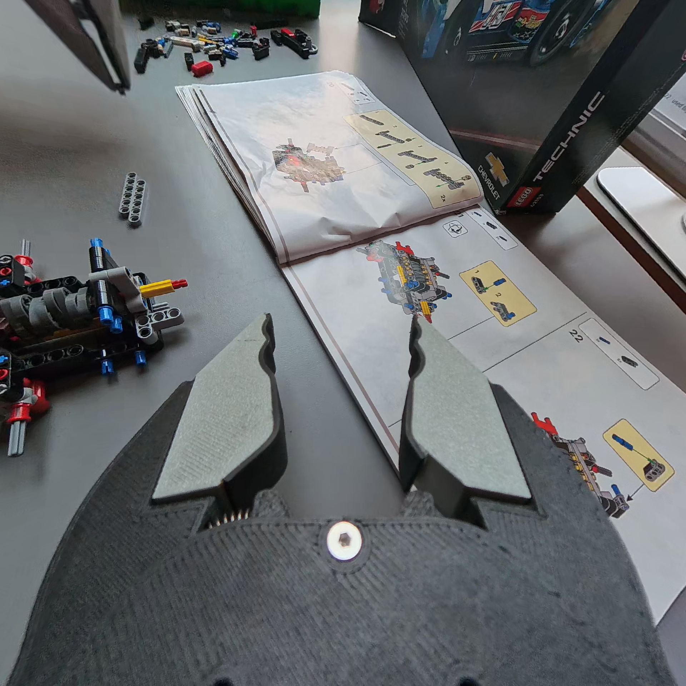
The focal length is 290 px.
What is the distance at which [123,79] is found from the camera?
9.01 inches

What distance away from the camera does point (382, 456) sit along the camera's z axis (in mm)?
157

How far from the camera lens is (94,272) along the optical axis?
14.5cm

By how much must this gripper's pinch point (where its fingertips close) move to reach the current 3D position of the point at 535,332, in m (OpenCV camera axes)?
(0.135, 0.007, 0.048)

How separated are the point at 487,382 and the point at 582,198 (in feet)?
1.044

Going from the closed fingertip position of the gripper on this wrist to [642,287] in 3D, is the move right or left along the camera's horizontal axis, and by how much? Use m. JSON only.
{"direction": "right", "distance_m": 0.249}

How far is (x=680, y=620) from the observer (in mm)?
135

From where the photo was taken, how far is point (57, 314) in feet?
0.477

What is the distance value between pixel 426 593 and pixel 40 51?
1.793 feet

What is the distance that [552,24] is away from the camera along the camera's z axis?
0.198 m

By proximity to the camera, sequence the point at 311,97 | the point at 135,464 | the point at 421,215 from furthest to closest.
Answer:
the point at 311,97, the point at 421,215, the point at 135,464

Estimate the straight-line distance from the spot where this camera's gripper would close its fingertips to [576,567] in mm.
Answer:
123

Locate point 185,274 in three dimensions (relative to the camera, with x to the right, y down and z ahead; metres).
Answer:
(-0.108, -0.047, 0.197)

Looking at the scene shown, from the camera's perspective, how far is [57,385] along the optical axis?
155 millimetres

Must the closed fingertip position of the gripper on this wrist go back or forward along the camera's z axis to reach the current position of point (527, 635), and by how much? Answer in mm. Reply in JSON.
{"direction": "back", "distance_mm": 113}

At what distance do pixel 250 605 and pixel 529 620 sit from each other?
40 millimetres

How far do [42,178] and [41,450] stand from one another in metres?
0.216

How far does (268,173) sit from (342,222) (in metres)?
0.080

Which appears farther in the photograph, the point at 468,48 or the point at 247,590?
the point at 468,48

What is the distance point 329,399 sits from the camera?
0.168 meters

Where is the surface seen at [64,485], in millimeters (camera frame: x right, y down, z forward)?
(-131, 67, 135)

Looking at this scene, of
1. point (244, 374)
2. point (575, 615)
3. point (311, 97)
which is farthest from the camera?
point (311, 97)

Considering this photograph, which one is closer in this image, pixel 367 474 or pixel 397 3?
pixel 367 474

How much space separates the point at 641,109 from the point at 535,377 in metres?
0.198

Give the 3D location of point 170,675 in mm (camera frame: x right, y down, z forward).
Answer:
(-22, 42, 37)

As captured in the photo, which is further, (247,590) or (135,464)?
(135,464)

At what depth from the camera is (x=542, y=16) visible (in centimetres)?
20.5
